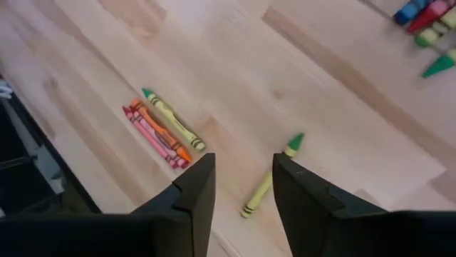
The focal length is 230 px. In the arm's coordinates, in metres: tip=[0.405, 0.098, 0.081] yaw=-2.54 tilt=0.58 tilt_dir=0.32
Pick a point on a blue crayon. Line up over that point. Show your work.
Blue crayon: at (406, 14)
Where the gripper would land: (296, 133)
Gap right in the picture ≈ 0.058 m
Gap up in the picture ≈ 0.075 m
Picture right, in the arm's axes = (cos(yaw), sin(yaw)) = (cos(-2.54), sin(-2.54)) = (-0.824, -0.566)
Picture up, in the arm's axes = (-sin(yaw), cos(yaw)) = (0.566, -0.824)
Move = gap right * picture right + gap up * picture up = 0.058 * (-0.824, -0.566) + 0.075 * (0.566, -0.824) = (-0.005, -0.095) m
Target = tip + move = (0.405, 0.098) + (-0.005, -0.095) = (0.400, 0.003) m
Distance to move = sqrt((-0.005)^2 + (-0.095)^2) = 0.095 m
Already lined up (within 0.02 m)? 0.095 >= 0.02, so no
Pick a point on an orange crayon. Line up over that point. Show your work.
Orange crayon: at (138, 106)
Where the gripper would land: (296, 133)
Gap right in the picture ≈ -0.163 m
Gap up in the picture ≈ 0.011 m
Picture right, in the arm's axes = (cos(yaw), sin(yaw)) = (cos(-2.54), sin(-2.54)) = (-0.824, -0.566)
Picture up, in the arm's axes = (-sin(yaw), cos(yaw)) = (0.566, -0.824)
Move = gap right * picture right + gap up * picture up = -0.163 * (-0.824, -0.566) + 0.011 * (0.566, -0.824) = (0.141, 0.083) m
Target = tip + move = (0.405, 0.098) + (0.141, 0.083) = (0.546, 0.181) m
Distance to move = sqrt(0.141^2 + 0.083^2) = 0.164 m
Already lined up (within 0.02 m)? 0.164 >= 0.02, so no
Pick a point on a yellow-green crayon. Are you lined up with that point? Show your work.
Yellow-green crayon: at (159, 103)
Where the gripper would land: (296, 133)
Gap right in the picture ≈ -0.134 m
Gap up in the picture ≈ 0.015 m
Picture right, in the arm's axes = (cos(yaw), sin(yaw)) = (cos(-2.54), sin(-2.54)) = (-0.824, -0.566)
Picture up, in the arm's axes = (-sin(yaw), cos(yaw)) = (0.566, -0.824)
Move = gap right * picture right + gap up * picture up = -0.134 * (-0.824, -0.566) + 0.015 * (0.566, -0.824) = (0.119, 0.063) m
Target = tip + move = (0.405, 0.098) + (0.119, 0.063) = (0.524, 0.161) m
Distance to move = sqrt(0.119^2 + 0.063^2) = 0.135 m
Lined up (within 0.02 m)? 0.135 >= 0.02, so no
